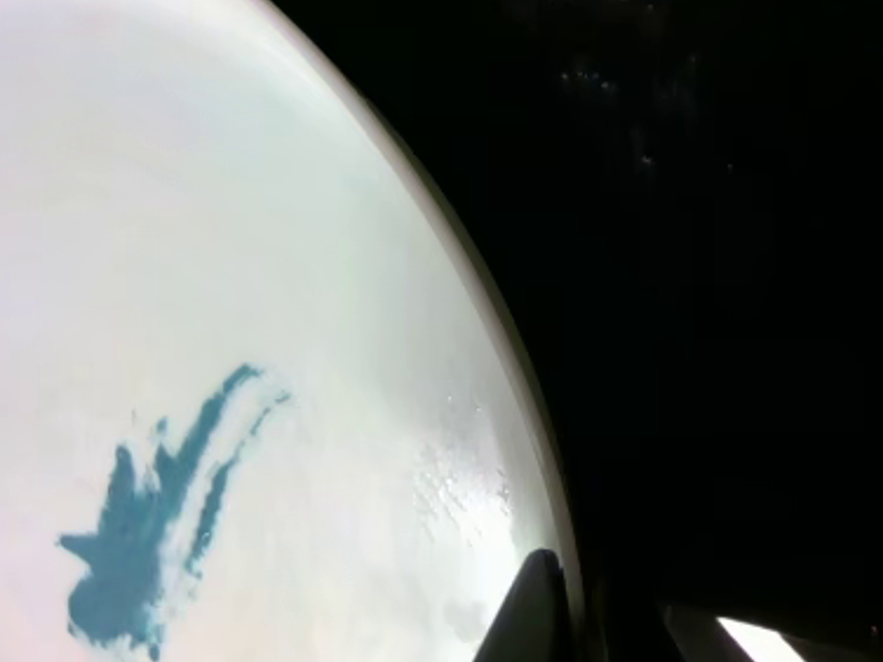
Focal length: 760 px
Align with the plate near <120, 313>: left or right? left
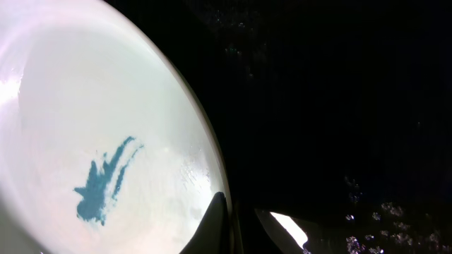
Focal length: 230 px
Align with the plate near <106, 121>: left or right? left
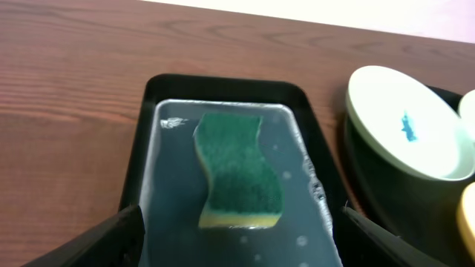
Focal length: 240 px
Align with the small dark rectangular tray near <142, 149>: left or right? left
